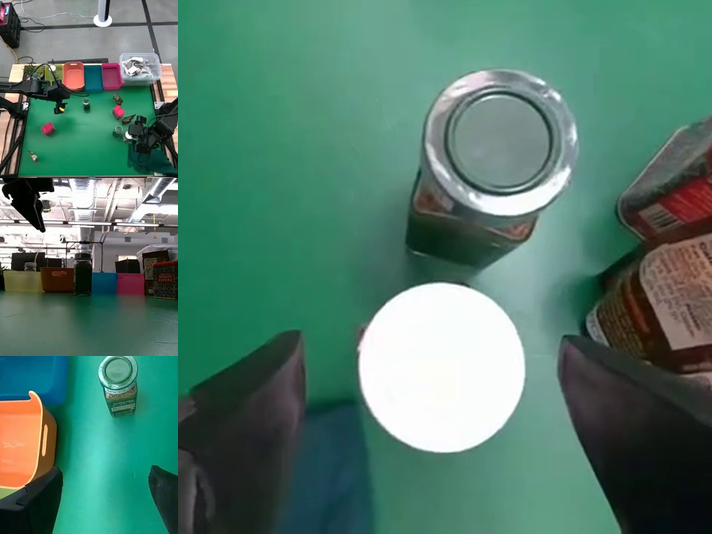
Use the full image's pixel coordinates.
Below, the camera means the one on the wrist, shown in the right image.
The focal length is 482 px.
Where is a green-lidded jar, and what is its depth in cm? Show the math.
Pixel: (499, 141)
Edge pixels: (423, 156), (568, 181)
Size in the image = sqrt((568 - 423)^2 + (181 - 156)^2) = 147 px
Actual size: about 4.0 cm
Distance from the camera = focal length * actual size / size in the image = 482 * 4.0 / 147 = 13.1 cm
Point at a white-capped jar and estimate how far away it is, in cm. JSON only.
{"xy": [441, 369], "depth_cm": 12.8}
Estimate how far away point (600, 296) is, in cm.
23.3
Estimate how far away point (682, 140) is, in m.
0.224
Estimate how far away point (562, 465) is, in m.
0.224
